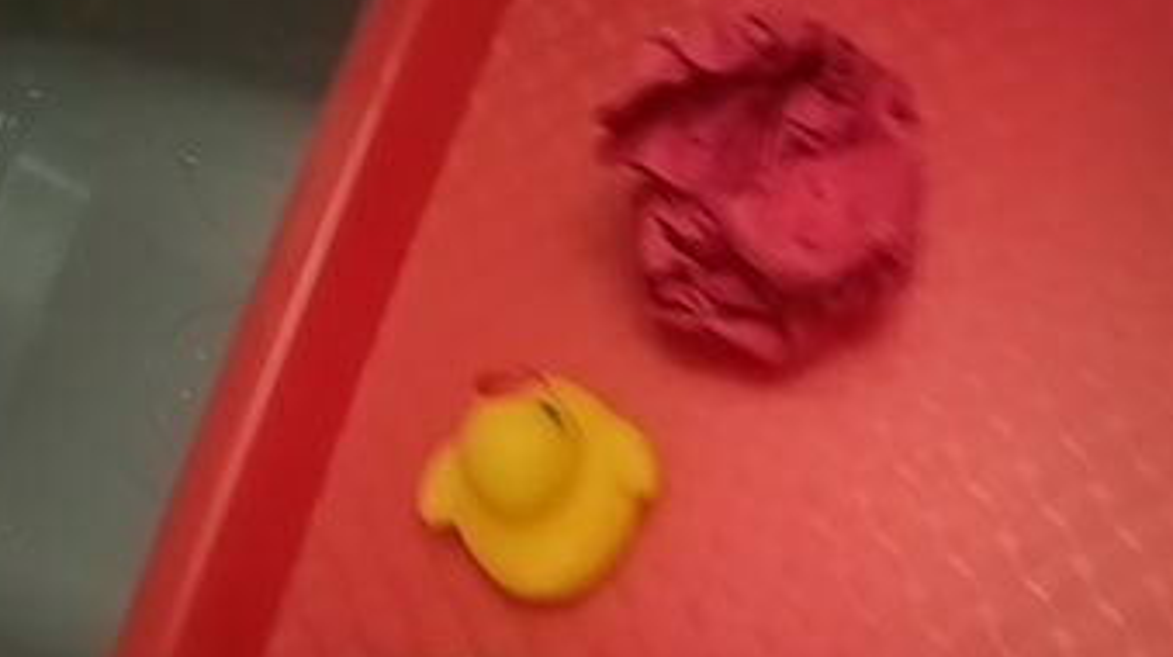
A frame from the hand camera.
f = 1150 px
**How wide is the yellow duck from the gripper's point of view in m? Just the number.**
0.031

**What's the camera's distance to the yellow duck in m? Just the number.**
0.171

